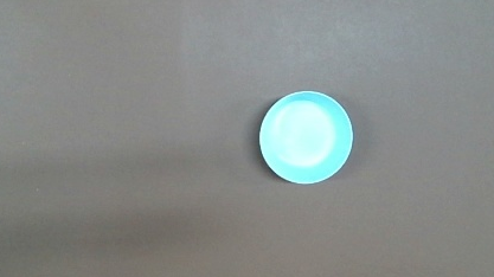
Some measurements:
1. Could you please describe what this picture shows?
The picture shows a round, light blue dish, which looks like a small bowl, on a plain grey-brown surface with a soft shadow on the left.
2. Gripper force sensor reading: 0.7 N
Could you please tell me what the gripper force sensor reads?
The gripper force sensor reads 0.7 N.
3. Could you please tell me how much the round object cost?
I'm sorry, but I can't tell its price from the photo.
4. teleop here, will the blue bowl at x=306, y=137 fit between the pads at 5 centimetres open?
No.
5. The blue bowl at x=306, y=137 is how far from the camera?
Approximately 62.7 centimetres.
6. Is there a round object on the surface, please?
Yes, there is a round object on the surface.
